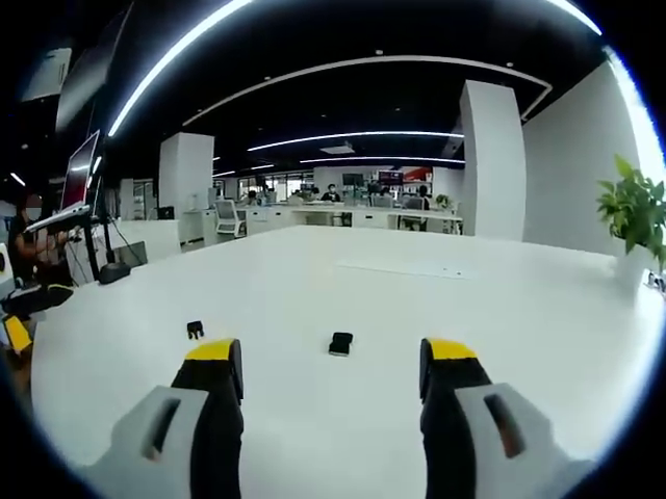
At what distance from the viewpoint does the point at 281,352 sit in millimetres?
193

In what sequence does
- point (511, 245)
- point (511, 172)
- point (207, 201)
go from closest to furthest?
point (511, 245) → point (511, 172) → point (207, 201)

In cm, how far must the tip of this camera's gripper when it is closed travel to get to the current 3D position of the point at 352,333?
10.7

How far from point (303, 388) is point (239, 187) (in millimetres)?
5888

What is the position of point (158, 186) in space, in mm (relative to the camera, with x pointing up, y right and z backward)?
(1476, -4100, -3828)

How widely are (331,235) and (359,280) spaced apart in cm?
48.3

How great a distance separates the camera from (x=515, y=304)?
0.815 feet

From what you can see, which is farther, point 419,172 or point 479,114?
point 419,172

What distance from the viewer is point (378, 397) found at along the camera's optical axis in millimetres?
138

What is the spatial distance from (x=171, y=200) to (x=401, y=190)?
17.339 ft

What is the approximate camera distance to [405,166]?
488.5cm

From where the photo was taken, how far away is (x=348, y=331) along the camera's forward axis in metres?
0.23

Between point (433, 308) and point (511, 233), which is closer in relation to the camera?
point (433, 308)

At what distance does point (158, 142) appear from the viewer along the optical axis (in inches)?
143.72

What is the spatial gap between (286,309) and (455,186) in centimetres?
546.8

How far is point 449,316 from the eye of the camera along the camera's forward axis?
0.24 metres

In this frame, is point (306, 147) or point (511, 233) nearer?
point (511, 233)

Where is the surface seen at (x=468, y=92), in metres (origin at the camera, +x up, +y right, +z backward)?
(2.148, 1.866, -1.970)

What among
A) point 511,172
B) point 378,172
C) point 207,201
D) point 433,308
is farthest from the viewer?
point 378,172

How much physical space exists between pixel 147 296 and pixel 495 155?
326.6 cm

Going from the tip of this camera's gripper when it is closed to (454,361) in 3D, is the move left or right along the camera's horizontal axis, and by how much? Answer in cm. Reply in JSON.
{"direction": "right", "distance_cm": 3.3}

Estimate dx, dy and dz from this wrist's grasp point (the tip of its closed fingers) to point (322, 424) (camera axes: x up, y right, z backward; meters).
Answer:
(-0.066, -0.018, 0.013)

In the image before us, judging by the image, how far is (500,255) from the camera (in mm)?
534

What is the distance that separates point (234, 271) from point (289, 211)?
2.43 m

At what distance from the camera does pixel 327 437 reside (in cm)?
10.4

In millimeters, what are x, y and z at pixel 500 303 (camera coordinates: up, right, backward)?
(-84, 259, -258)

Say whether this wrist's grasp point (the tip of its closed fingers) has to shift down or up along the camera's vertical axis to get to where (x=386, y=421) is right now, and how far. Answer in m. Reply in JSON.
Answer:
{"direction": "down", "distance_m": 0.066}
